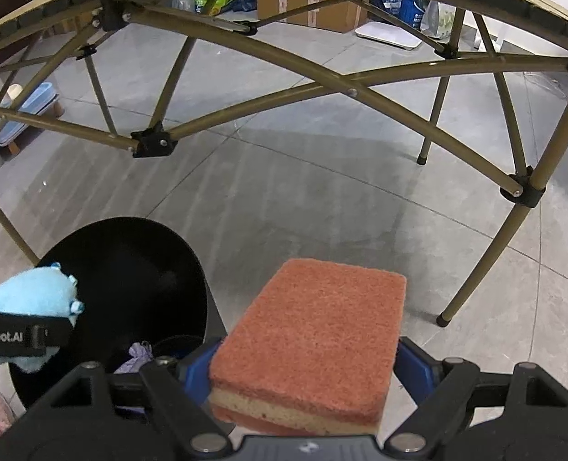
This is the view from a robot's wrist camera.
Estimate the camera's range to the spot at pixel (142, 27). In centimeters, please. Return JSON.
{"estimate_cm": 172.4}
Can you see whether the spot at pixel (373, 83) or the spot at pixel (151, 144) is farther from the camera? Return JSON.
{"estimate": "spot at pixel (151, 144)"}
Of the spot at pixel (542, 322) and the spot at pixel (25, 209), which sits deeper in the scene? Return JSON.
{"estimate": "spot at pixel (25, 209)"}
